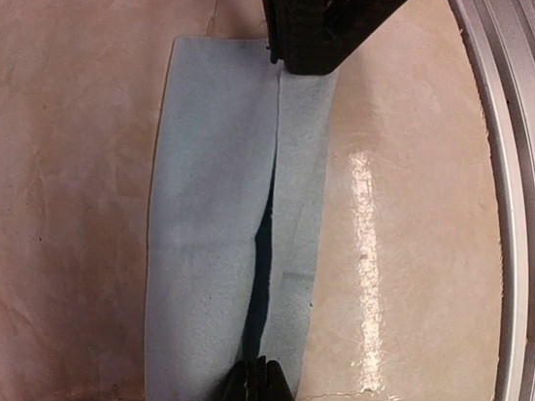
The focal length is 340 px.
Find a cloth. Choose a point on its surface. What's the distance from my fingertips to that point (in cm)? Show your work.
Where the fingertips would meet: pixel (256, 374), depth ≈ 9.4 cm
Cloth: pixel (244, 123), depth ≈ 10.6 cm
Forward = object depth − fingertip depth = 10.6 − 9.4 = 1.2 cm
Right of the fingertips ≈ -0.4 cm
Down from the fingertips ≈ -7.6 cm
Straight-line distance = √(forward² + right² + down²) = √(1.2² + (-0.4)² + (-7.6)²) = 7.7 cm
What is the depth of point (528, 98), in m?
0.114
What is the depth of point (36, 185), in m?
0.110
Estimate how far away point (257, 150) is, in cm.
10.2
